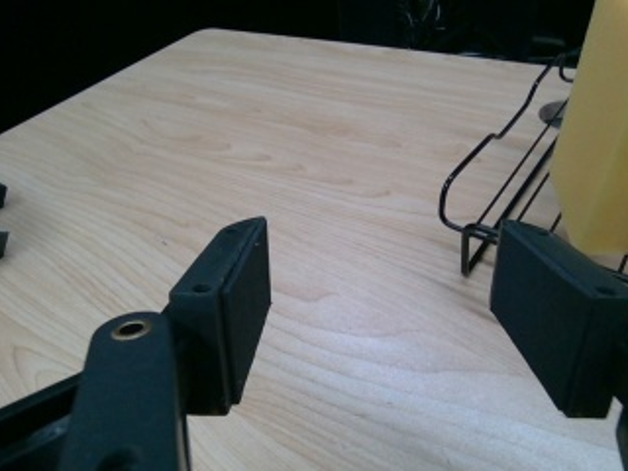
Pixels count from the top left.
- Could you estimate how far pixel column 332, row 377 is from the camera?
A. 52.4 cm B. 21.8 cm C. 33.8 cm D. 14.1 cm
- B
- If you stretched a string from pixel column 342, row 389 straight to pixel column 332, row 377, how long would it be?
- 0.8 cm
- Measure how far pixel column 422, row 46 and pixel column 464, row 448 are from each other.
A. 362.0 cm B. 176.7 cm
- B
- So how far is pixel column 526, row 57 from pixel column 456, row 326?
A. 155.2 cm B. 302.7 cm
- A
- What's the camera depth reading for pixel column 456, row 326?
A. 22.3 cm B. 39.5 cm
- A
- Which is nearer to the camera, would you say: pixel column 464, row 448 or pixel column 575, row 48?
A. pixel column 575, row 48 B. pixel column 464, row 448
- B
- What distance is pixel column 422, row 46 from the camera at?
A. 264.0 cm B. 168.1 cm C. 651.2 cm D. 414.7 cm
- B
